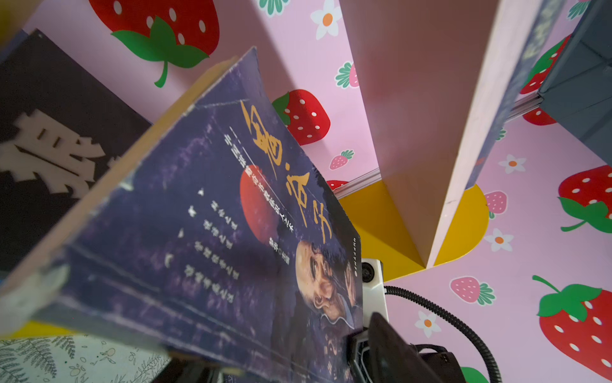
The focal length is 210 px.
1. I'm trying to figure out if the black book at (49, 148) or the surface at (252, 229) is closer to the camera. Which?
The surface at (252, 229).
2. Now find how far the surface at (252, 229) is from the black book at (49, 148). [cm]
About 15 cm.
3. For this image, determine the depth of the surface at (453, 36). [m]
About 0.08 m.
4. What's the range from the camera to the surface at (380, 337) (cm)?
About 8 cm.
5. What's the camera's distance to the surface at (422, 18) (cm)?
About 9 cm.
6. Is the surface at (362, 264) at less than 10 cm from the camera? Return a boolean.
False
